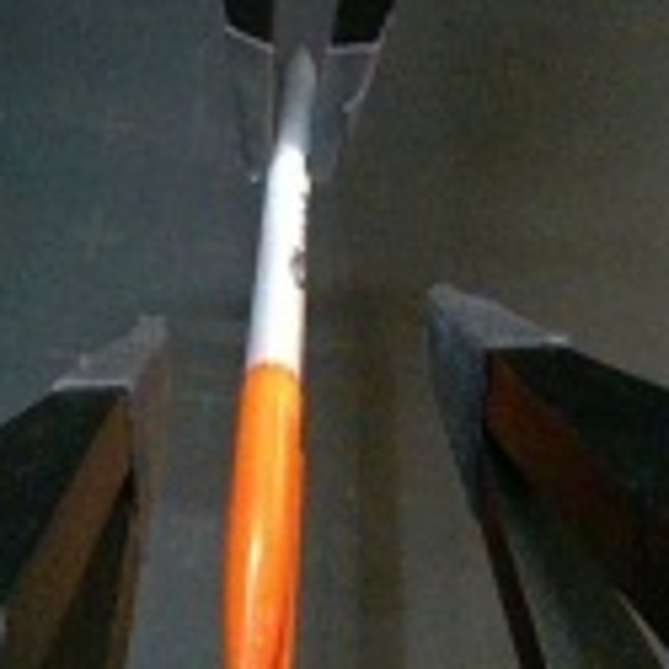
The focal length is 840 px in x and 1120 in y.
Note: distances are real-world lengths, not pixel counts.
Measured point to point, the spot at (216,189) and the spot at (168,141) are 0.026 m apart.
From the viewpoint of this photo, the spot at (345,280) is 0.320 m away.
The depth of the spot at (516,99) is 0.359 m.
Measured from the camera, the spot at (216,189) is 0.327 m away.
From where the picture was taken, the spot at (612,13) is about 0.381 m away.
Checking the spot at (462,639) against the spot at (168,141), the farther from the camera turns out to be the spot at (168,141).
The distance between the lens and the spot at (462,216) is 0.335 m.
